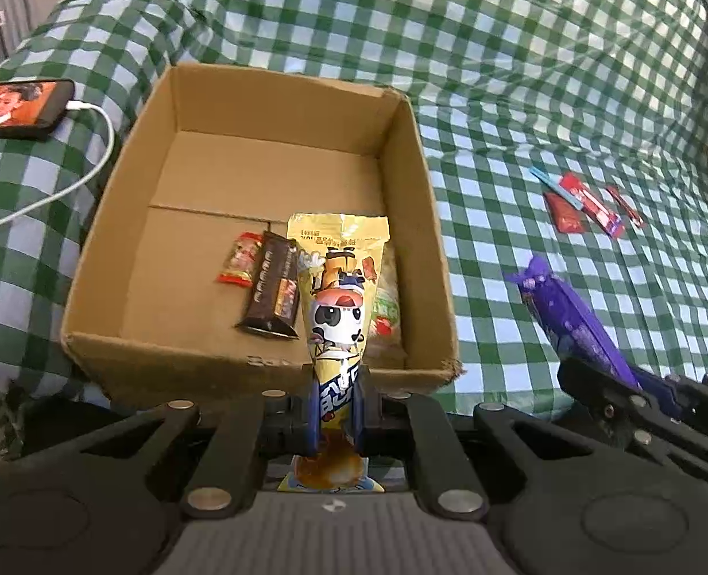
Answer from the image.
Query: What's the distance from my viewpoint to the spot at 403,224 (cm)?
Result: About 44.2cm
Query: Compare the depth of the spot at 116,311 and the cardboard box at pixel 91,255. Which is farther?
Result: The spot at 116,311
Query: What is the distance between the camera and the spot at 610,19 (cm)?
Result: About 62.2cm
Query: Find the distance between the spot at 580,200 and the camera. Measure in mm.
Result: About 643mm
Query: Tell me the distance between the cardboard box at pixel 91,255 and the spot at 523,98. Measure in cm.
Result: About 76.8cm
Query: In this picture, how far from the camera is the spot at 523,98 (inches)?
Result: About 28.4in
